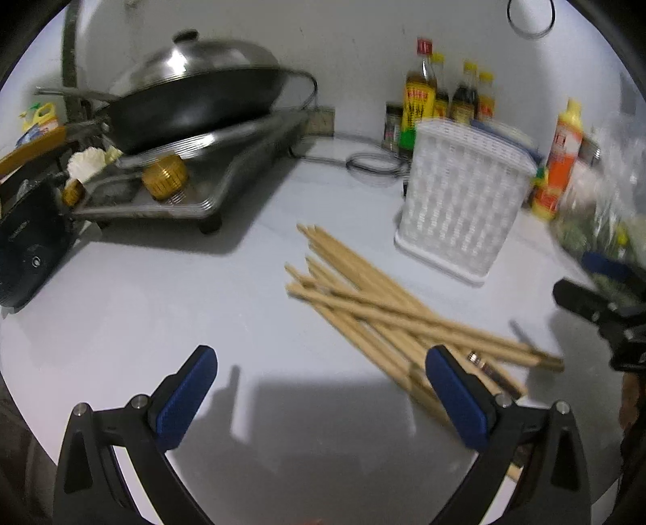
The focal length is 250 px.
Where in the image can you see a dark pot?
[28, 250]

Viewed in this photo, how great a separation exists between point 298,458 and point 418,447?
6.8 cm

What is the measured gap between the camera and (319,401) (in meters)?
0.13

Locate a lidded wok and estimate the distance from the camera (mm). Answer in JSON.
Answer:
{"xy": [194, 93], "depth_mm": 183}

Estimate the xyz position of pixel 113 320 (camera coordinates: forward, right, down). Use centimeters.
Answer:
(16.5, -18.8, 4.1)

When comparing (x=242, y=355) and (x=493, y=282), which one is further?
(x=493, y=282)

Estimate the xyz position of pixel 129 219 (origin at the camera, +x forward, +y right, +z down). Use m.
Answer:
(0.290, -0.289, -0.085)

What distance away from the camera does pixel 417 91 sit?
0.34 meters

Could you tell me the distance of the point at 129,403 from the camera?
0.193 ft

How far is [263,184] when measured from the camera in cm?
33.6

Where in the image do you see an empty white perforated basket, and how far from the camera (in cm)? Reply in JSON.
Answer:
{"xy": [460, 202], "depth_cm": 16.0}

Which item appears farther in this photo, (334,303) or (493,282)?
(493,282)

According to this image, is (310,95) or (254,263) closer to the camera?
(254,263)

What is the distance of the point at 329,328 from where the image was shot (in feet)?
0.56

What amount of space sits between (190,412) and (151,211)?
178mm

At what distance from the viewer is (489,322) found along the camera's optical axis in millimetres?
168

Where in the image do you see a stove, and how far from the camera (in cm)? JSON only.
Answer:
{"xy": [170, 190], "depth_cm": 17.0}

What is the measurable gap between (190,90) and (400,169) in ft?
1.08

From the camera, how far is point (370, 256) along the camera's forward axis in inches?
8.76

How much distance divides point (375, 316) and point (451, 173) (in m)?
0.12

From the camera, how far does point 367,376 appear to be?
14.4cm
